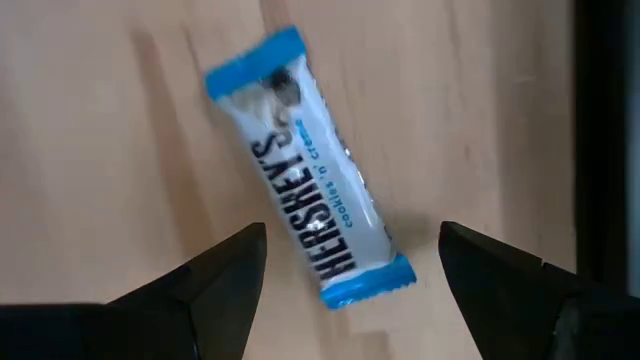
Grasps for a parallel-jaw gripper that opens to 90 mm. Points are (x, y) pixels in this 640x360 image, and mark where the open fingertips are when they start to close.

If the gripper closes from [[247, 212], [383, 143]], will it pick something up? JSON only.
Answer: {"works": true}

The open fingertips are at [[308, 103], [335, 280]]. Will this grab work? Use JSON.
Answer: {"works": false, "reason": "too_narrow"}

